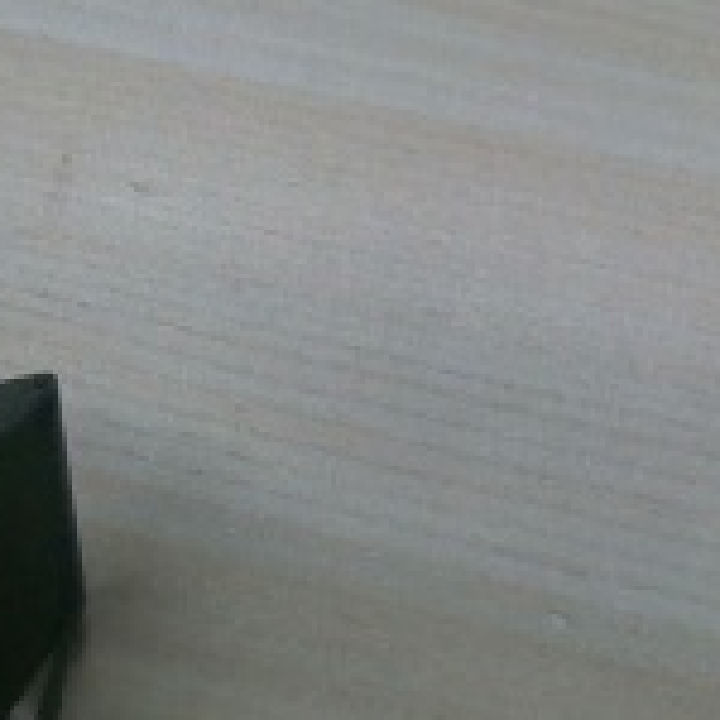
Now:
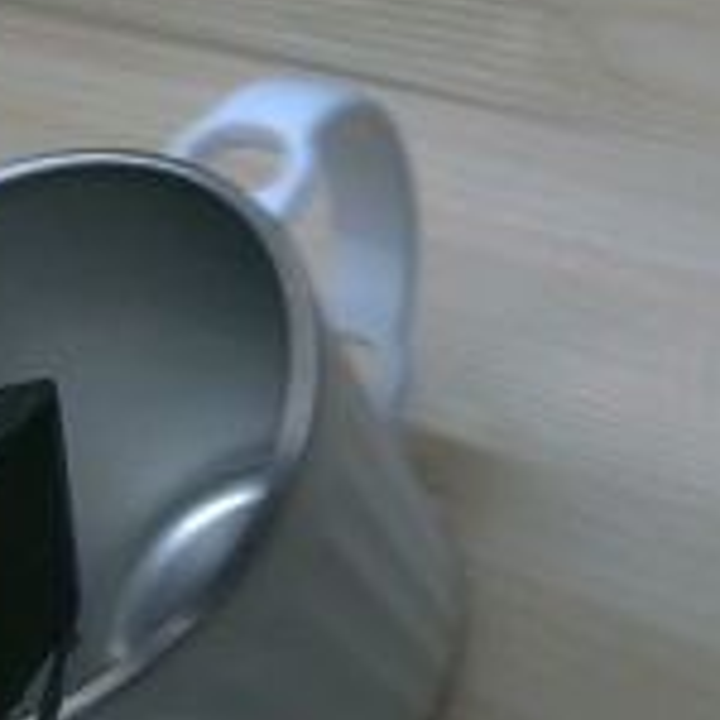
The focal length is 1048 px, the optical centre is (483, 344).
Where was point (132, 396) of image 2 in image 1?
out of view
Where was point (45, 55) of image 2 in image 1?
out of view
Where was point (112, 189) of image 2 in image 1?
out of view
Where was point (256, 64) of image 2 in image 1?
out of view
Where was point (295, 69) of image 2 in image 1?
out of view
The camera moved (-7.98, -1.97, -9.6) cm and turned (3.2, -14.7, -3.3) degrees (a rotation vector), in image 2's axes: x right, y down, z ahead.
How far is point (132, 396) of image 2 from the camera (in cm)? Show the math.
Match in image 1: out of view, so can't triangulate
Depth: about 19.3 cm
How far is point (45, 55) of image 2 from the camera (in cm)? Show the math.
Match in image 1: out of view, so can't triangulate
Depth: about 33.1 cm
